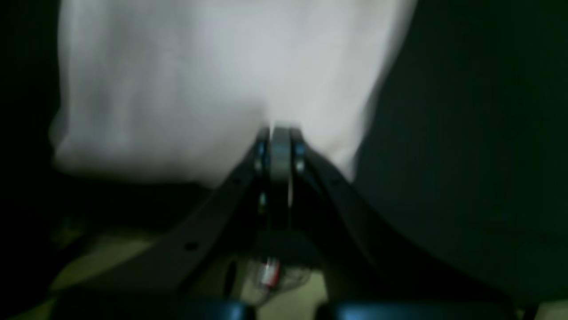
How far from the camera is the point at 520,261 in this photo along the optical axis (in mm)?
181

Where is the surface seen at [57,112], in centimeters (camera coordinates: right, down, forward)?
(-19.0, -4.0, 20.0)

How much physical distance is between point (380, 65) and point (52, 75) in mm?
259

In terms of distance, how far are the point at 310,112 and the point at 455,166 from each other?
0.112 m

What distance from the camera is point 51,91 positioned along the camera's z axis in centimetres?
19.9

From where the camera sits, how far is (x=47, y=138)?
8.05 inches

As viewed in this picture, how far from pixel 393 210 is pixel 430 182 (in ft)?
0.108

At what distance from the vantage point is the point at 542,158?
0.168 m

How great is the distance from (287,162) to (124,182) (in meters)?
0.173

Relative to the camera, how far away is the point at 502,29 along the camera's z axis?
0.160 metres

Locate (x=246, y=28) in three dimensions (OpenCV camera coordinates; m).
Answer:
(-0.027, -0.094, 0.174)

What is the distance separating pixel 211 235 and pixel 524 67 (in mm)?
220

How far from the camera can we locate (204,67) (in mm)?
181

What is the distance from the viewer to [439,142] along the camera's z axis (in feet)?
0.567

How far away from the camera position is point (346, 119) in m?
0.173

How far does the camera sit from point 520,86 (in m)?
0.162

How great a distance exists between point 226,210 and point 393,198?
0.491ft

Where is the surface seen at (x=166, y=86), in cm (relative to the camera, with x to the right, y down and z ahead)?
(-9.0, -5.7, 18.5)
